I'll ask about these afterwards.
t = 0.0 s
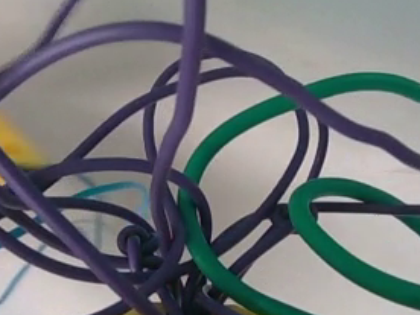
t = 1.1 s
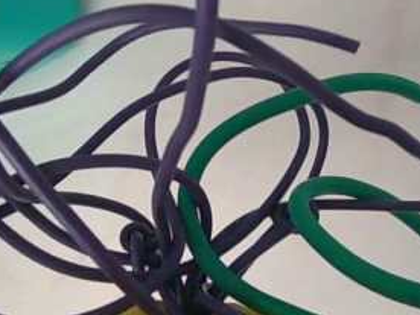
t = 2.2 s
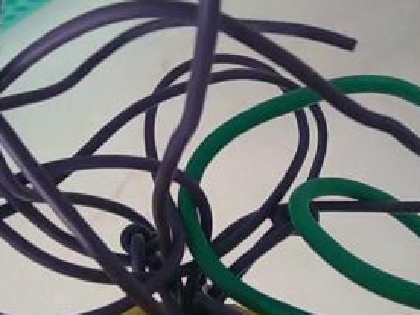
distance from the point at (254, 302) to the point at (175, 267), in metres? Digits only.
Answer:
0.013
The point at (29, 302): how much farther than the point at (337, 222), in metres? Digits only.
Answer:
0.103
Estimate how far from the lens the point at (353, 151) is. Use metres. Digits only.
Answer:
0.191
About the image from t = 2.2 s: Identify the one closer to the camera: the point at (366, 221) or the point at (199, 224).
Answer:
point at (199, 224)
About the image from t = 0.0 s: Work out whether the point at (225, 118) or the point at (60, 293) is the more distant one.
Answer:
point at (60, 293)
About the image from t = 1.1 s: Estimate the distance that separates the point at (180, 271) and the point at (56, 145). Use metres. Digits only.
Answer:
0.205
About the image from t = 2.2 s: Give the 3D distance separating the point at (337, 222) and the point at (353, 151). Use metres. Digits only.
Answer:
0.024
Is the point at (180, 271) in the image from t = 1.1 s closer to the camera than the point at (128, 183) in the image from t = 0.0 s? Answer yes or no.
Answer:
Yes
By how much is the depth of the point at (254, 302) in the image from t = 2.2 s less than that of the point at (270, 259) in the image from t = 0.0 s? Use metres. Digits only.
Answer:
0.171
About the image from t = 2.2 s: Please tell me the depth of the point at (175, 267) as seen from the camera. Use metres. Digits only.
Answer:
0.090
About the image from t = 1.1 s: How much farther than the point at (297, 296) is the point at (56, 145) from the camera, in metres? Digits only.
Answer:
0.068
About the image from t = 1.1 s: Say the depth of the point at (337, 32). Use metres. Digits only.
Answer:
0.209
